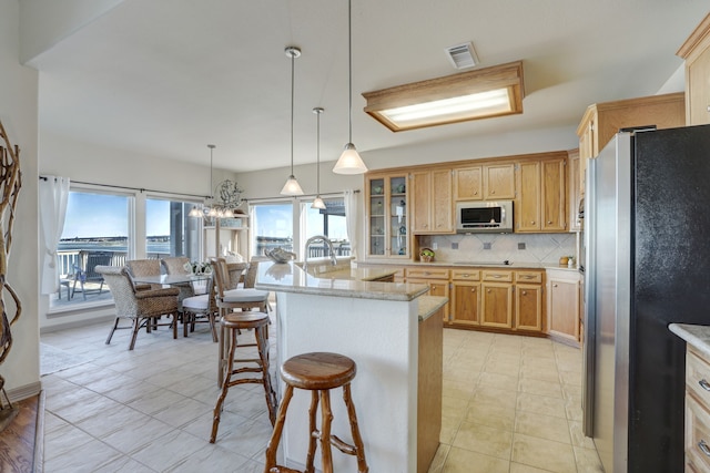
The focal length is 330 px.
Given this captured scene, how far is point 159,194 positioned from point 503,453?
6167 millimetres

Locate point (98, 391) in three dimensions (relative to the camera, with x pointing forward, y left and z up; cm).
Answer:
(279, 214, -130)

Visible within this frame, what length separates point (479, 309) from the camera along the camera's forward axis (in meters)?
4.51

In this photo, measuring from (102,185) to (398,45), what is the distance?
499 cm

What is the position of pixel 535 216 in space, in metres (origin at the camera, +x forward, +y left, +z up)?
(4.41, -2.38, 0.26)

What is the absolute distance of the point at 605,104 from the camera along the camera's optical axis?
9.23 feet

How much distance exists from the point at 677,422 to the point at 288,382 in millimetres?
1603

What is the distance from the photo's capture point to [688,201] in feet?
4.51

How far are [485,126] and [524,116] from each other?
19.8 inches

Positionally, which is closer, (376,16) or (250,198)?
(376,16)

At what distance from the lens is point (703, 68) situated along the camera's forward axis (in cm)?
194

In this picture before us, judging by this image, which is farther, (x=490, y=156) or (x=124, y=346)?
(x=490, y=156)

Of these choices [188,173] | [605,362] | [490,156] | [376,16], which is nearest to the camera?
[605,362]

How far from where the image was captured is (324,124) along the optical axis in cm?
417

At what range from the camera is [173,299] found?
4281mm

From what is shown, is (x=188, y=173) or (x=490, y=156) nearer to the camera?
(x=490, y=156)

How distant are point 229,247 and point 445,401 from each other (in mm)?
5735

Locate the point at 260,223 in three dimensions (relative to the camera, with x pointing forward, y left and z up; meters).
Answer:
(7.32, 2.08, 0.29)

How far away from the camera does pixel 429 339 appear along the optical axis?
1.83 meters

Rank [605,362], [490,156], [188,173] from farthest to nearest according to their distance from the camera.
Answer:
[188,173], [490,156], [605,362]

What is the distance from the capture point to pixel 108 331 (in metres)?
4.62

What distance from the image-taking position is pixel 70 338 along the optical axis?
427 centimetres

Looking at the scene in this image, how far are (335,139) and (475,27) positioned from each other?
2.79 meters
